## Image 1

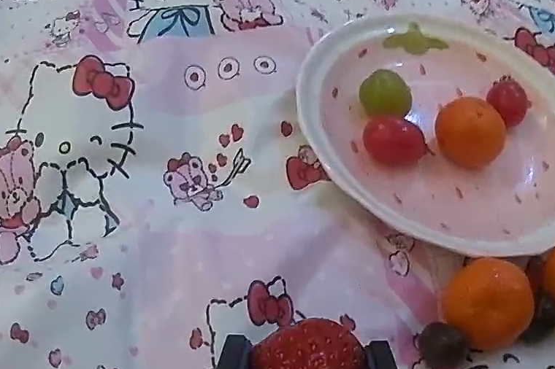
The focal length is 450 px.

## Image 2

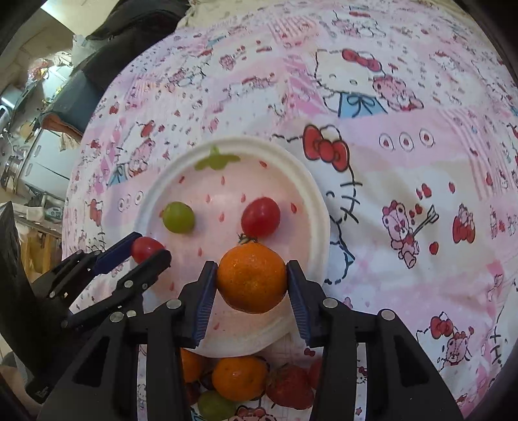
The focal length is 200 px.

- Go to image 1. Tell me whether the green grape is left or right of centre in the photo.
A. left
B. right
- B
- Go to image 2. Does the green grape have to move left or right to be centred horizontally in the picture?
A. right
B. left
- A
